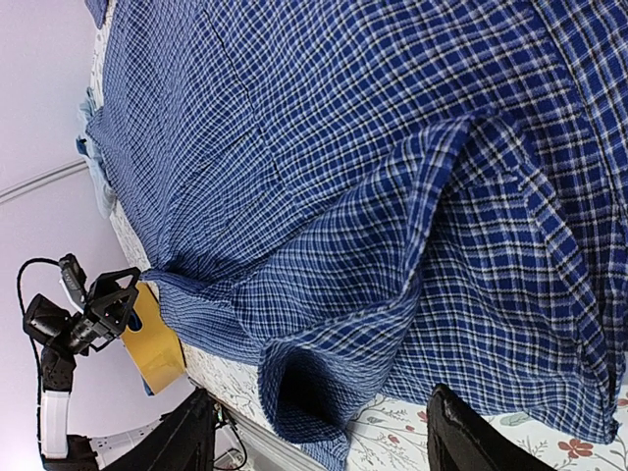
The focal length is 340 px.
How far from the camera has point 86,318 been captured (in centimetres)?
42.0

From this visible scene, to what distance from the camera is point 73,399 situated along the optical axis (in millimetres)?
692

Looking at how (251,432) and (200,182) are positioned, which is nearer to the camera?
(200,182)

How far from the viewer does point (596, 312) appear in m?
0.07

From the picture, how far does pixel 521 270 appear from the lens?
0.271ft

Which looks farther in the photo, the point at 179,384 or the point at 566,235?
the point at 179,384

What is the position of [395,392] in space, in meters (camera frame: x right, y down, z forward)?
(0.043, 0.084, 0.161)

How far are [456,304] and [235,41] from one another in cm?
16.8

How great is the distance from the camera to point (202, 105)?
0.640ft

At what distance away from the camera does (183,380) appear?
91.3cm

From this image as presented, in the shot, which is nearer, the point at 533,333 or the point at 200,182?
the point at 533,333

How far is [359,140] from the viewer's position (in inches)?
5.28

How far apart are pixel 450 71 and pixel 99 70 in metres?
0.56

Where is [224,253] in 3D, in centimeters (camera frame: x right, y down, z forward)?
(-7.5, 1.6, 26.6)

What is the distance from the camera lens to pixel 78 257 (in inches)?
31.62

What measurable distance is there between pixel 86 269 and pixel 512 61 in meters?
1.04

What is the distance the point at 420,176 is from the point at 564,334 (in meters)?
0.06
